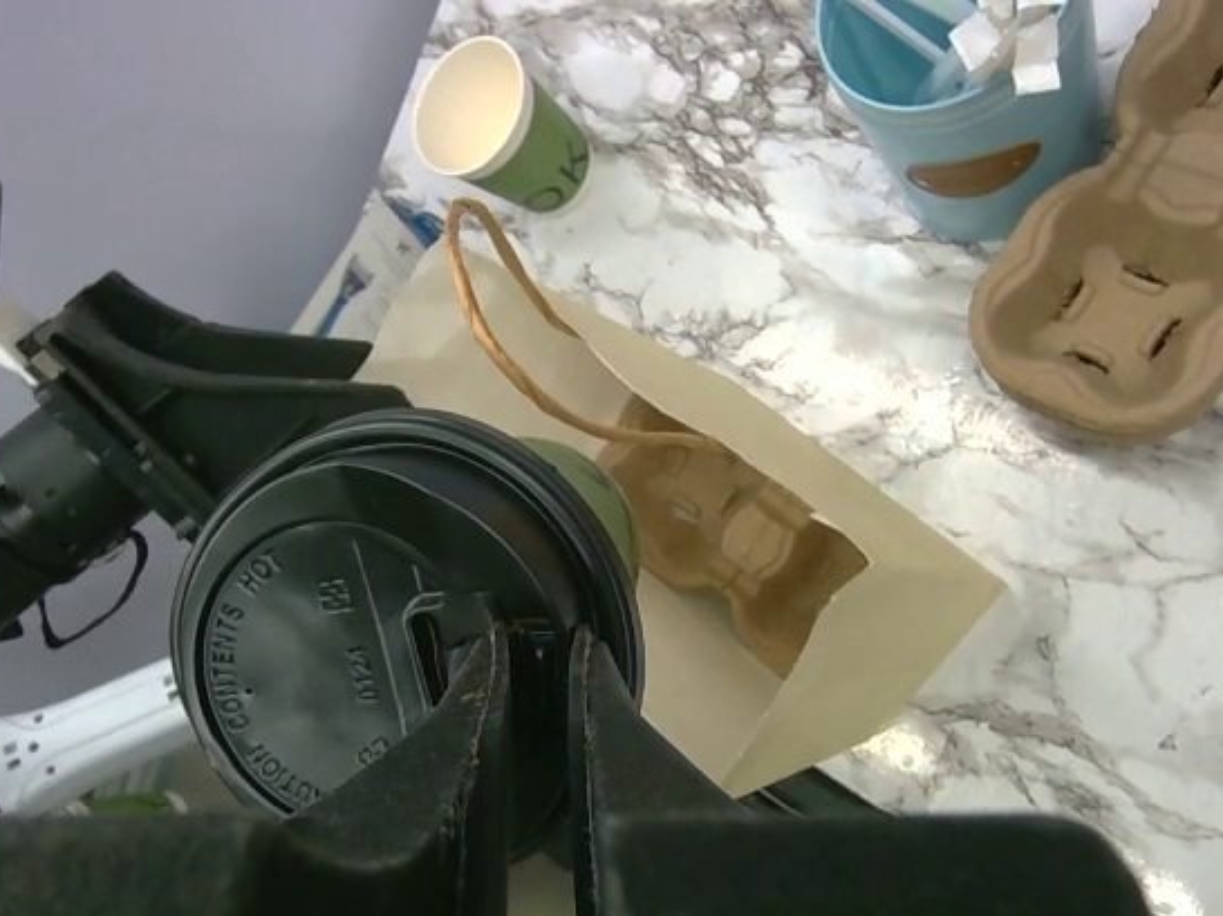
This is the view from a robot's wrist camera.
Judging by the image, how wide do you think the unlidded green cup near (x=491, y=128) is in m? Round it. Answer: 0.08 m.
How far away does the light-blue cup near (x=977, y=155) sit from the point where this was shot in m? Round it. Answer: 0.39 m.
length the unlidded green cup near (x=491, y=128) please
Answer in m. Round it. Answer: 0.12 m.
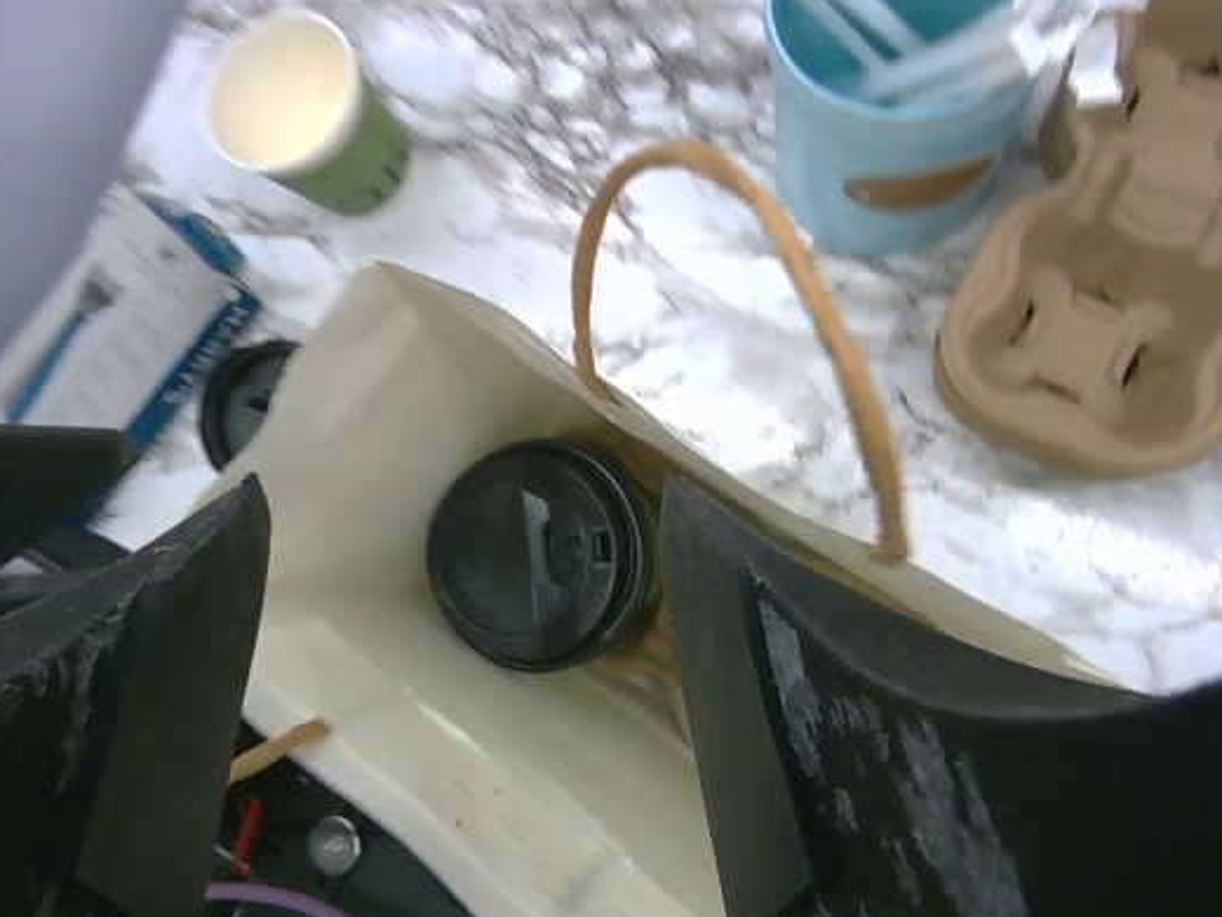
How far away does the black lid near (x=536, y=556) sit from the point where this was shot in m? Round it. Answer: 0.35 m.
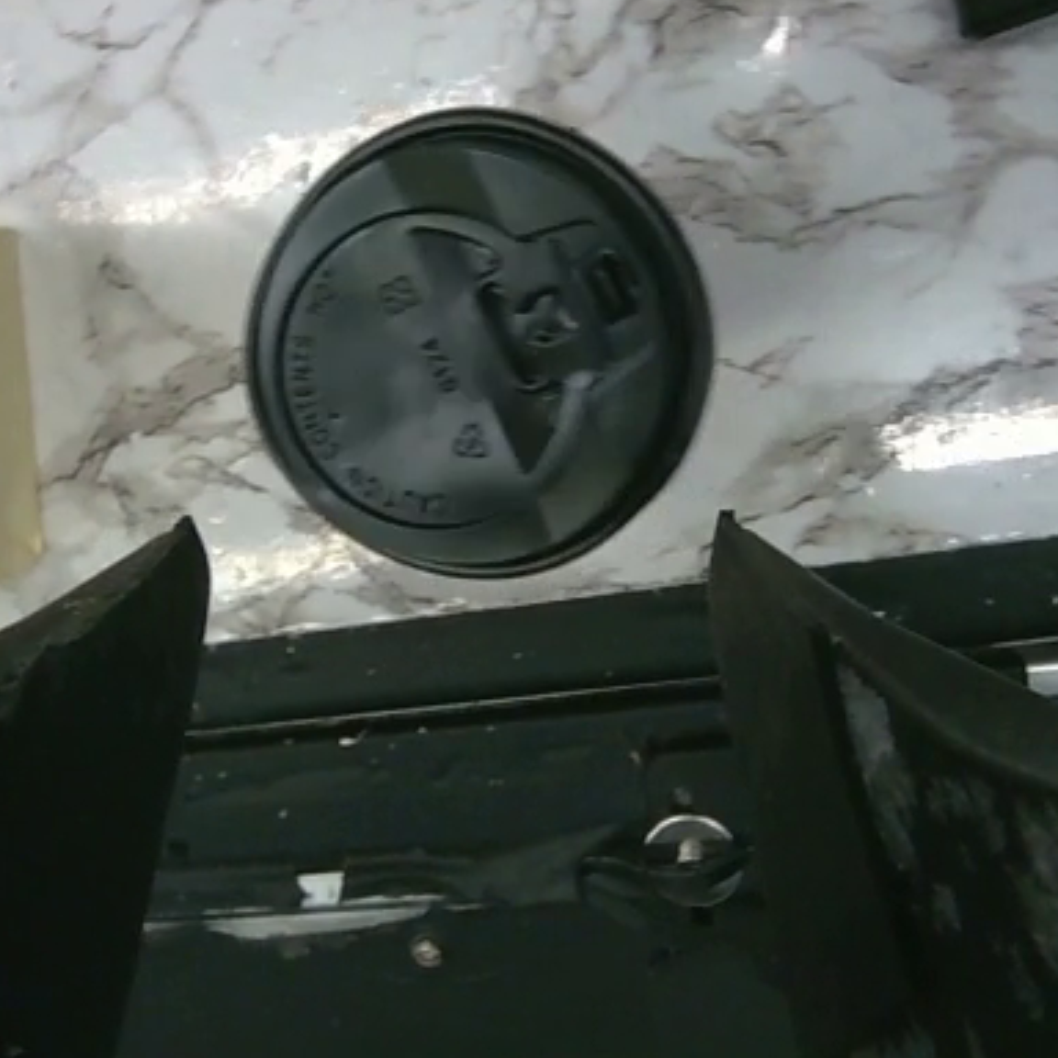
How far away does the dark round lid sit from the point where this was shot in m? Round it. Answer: 0.20 m.
